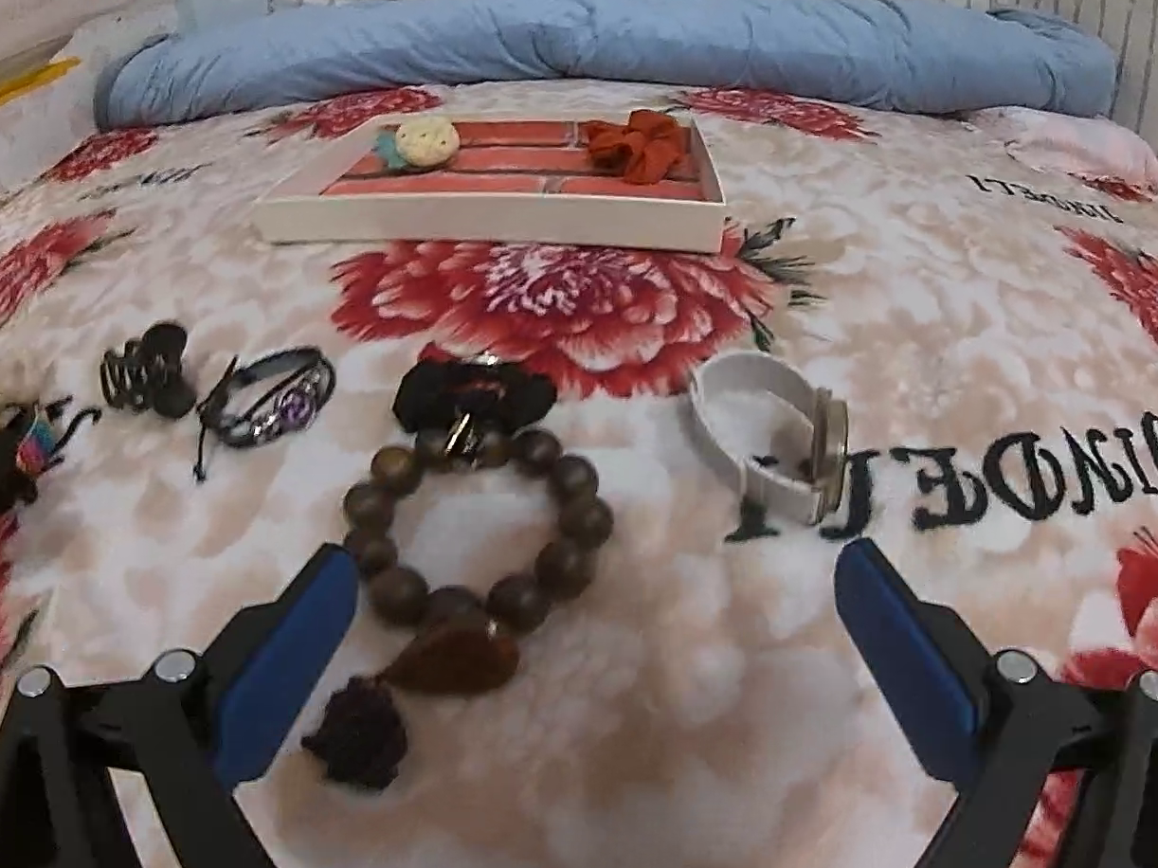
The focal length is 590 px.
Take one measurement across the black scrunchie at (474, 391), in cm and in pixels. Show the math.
Actual size ≈ 6.6 cm
Edge pixels: (396, 394), (556, 397)
Size in the image = sqrt((556 - 396)^2 + (397 - 394)^2) = 160 px
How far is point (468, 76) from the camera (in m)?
0.82
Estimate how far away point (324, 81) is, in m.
0.80
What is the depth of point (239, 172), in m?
0.53
